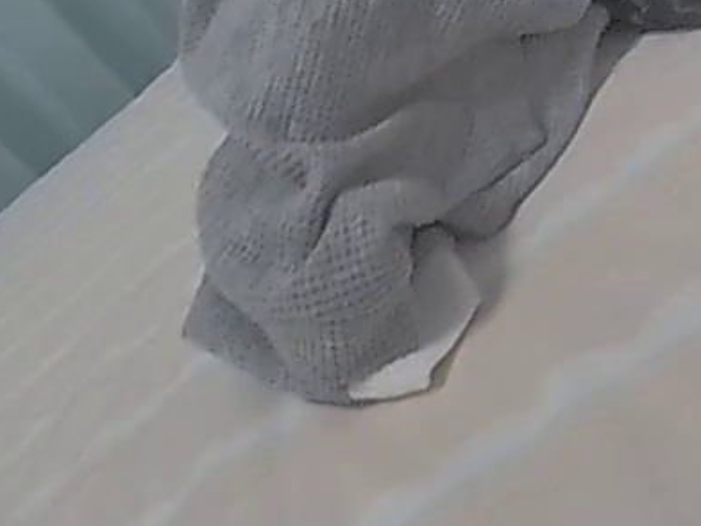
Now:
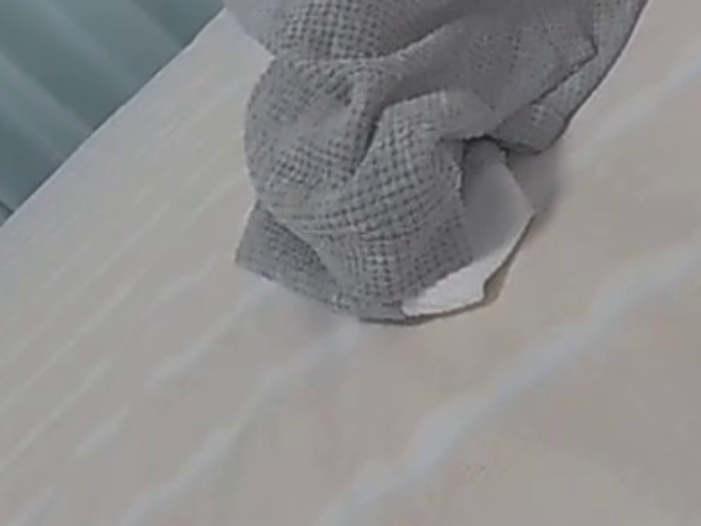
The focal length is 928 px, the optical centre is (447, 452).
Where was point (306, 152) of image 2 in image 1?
[259, 234]
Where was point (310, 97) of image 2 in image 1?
[265, 178]
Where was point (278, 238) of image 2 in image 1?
[226, 315]
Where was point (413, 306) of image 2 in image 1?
[360, 390]
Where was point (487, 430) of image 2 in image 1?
[431, 520]
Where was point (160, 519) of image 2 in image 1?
out of view
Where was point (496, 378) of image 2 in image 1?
[441, 467]
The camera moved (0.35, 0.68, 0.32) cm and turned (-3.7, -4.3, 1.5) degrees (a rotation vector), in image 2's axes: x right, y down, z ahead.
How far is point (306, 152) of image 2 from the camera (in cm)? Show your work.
Same point in image 1: (259, 234)
Lens distortion: too large to triangulate
Depth ≈ 24.4 cm
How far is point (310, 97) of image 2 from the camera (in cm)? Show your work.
Same point in image 1: (265, 178)
Lens distortion: too large to triangulate
Depth ≈ 25.0 cm
